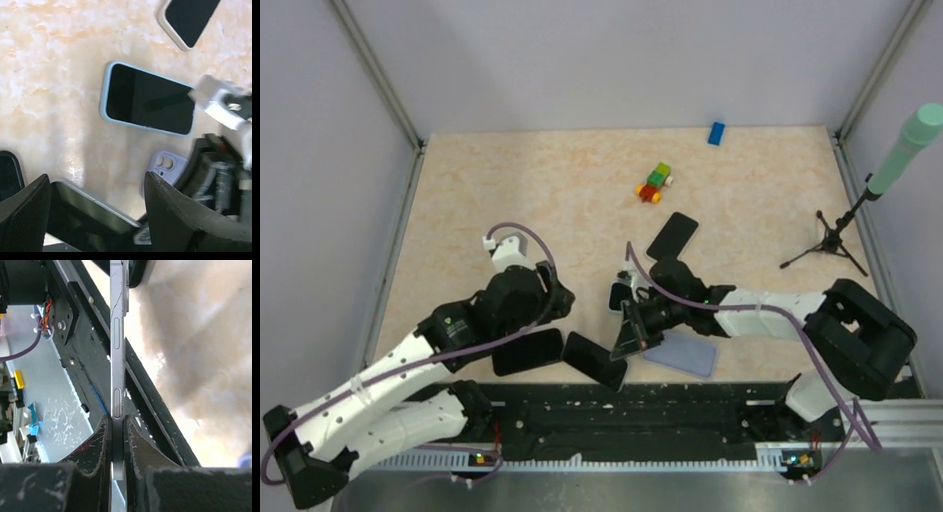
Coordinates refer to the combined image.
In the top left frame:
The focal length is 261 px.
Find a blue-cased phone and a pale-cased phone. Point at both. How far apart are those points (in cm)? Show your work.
Blue-cased phone: pixel (149, 98), depth ≈ 34.6 cm
Pale-cased phone: pixel (189, 17), depth ≈ 36.8 cm
Difference across the image ≈ 13.5 cm
Depth difference = 36.8 - 34.6 = 2.2 cm
Straight-line distance = √(difference across the image² + depth difference²) = √(13.5² + 2.2²) = 13.7 cm
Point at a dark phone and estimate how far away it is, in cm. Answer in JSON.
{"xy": [91, 226], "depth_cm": 26.9}
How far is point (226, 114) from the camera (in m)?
0.199
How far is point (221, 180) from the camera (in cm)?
21.6
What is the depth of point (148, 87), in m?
0.345
